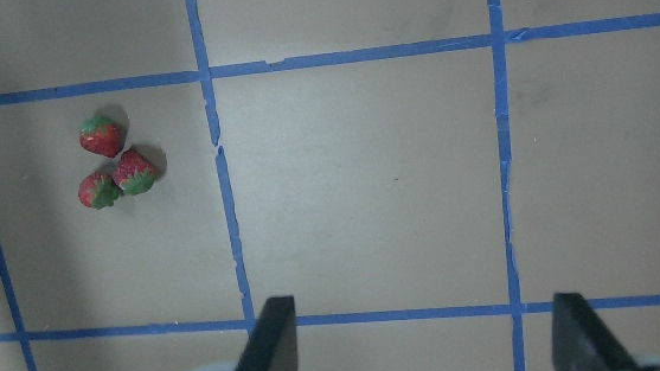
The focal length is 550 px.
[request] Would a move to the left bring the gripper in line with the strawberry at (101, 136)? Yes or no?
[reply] Yes
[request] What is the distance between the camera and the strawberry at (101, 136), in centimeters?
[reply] Approx. 45.8 cm
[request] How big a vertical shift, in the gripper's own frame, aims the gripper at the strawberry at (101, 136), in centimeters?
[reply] Up: 1.3 cm
